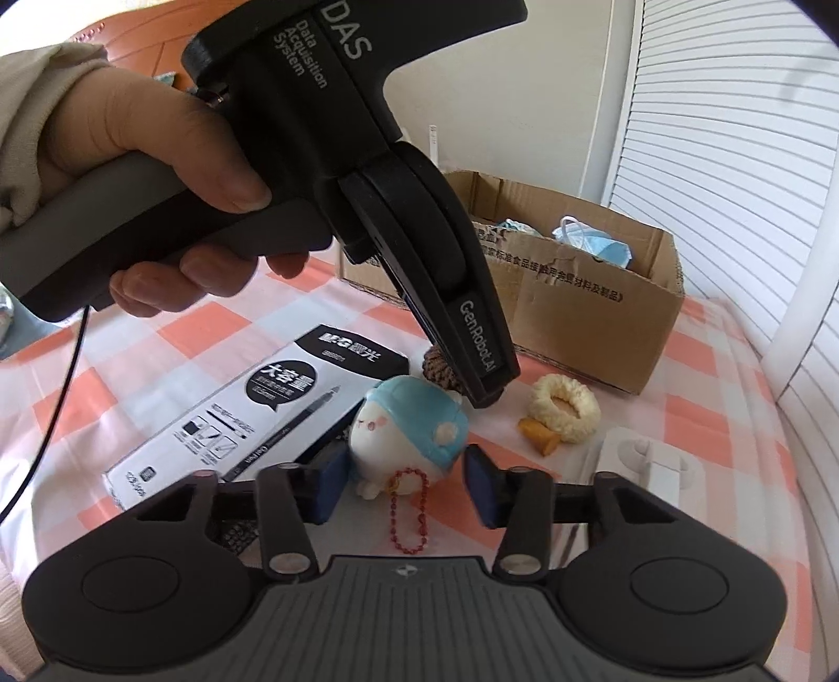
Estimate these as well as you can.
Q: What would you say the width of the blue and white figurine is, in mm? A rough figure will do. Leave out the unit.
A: 42
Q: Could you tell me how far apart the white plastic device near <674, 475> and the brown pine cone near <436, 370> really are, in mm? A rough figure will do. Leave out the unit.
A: 132
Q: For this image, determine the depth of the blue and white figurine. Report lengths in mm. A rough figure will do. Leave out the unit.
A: 127
